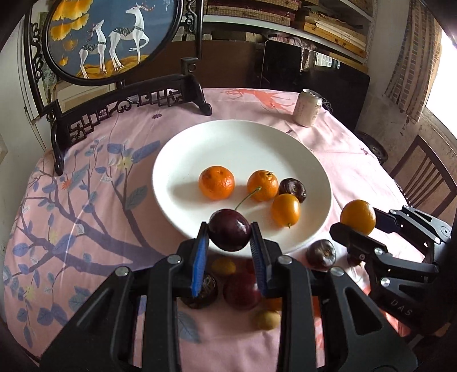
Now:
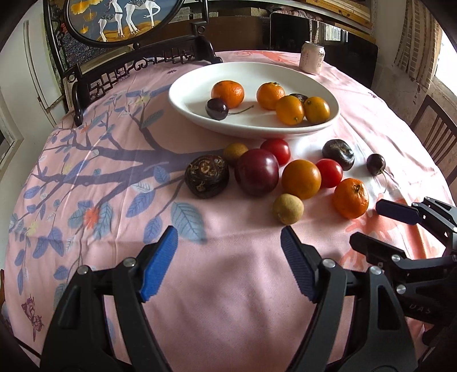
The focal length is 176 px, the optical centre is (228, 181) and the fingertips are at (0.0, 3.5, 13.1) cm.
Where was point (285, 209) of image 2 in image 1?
[264, 325]
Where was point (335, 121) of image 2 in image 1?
[327, 219]
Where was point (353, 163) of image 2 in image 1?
[333, 264]
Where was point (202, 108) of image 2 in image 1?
[189, 194]
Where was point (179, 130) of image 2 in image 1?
[165, 224]
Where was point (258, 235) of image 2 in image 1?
[242, 337]
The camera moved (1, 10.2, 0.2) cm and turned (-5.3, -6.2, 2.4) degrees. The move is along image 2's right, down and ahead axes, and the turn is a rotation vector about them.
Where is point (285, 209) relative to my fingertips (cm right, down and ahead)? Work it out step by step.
In image 1: (264, 325)
Lens distortion: too large to triangulate
Depth ≈ 13.2 cm
Right of the camera ≈ 4.5 cm
Down from the camera ≈ 2.2 cm
Offset = (right, down, depth) − fingertips = (4.5, 2.2, 13.2) − (0.0, 3.5, 13.1) = (4.5, -1.3, 0.1) cm
Between the fingers? maybe
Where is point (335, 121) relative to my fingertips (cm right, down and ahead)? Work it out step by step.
In image 1: (327, 219)
Lens distortion: too large to triangulate
Depth ≈ 17.3 cm
Right of the camera ≈ 12.7 cm
Down from the camera ≈ -7.2 cm
Offset = (right, down, depth) − fingertips = (12.7, -7.2, 17.3) − (0.0, 3.5, 13.1) = (12.7, -10.7, 4.2) cm
Between the fingers? no
